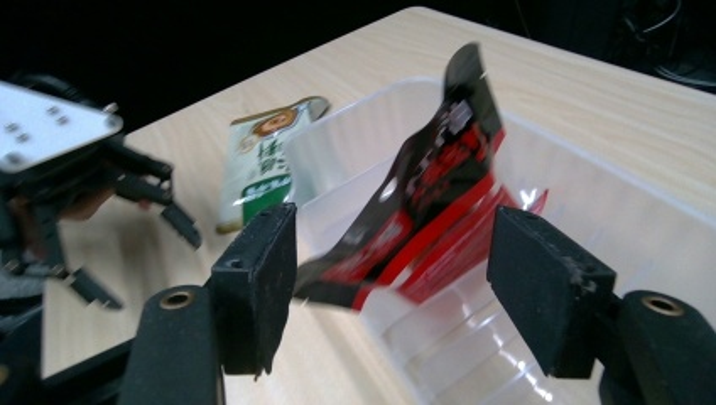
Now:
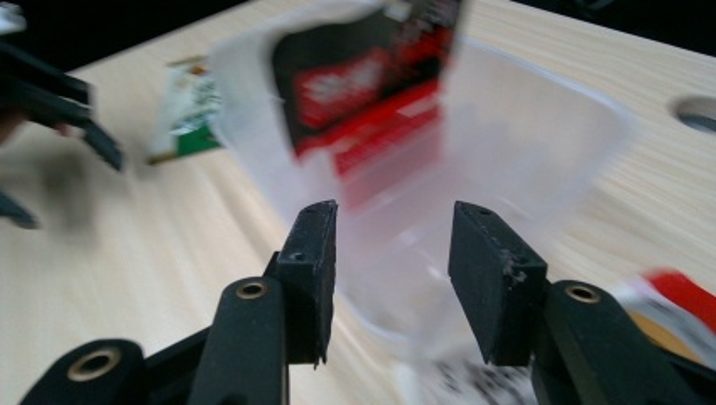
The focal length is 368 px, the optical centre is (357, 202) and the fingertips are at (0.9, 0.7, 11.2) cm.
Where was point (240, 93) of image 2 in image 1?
[314, 177]
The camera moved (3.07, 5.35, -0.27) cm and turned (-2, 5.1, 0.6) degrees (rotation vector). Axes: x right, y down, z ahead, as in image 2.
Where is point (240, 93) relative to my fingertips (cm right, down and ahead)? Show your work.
In image 1: (314, 177)
Lens distortion: small
With the camera's turn undone = (314, 177) rotated by (2, -5.1, -0.6) degrees = (280, 164)
Disparity in y = 164 - 93 = 71 px
Pixels from centre = 164 - 202 = -38 px
Depth = (focal length * move down - pixels from centre * move ahead) / disparity = (368 * 5.35 - (-38) * (-0.27)) / 71 = (1968.8 - 10.26) / 71 = 1958.54 / 71 = 27.6 cm
Right of the camera = (x - centre x) * depth / focal length = (240 - 357) * 27.6 / 368 = -8.8 cm
Down from the camera = (y - centre y) * depth / focal length = (93 - 202) * 27.6 / 368 = -8.2 cm
Offset = (right, down, depth) - fingertips = (-8.8, -8.2, 27.6) - (0.9, 0.7, 11.2) = (-9.7, -8.9, 16.4) cm
Between the fingers? no
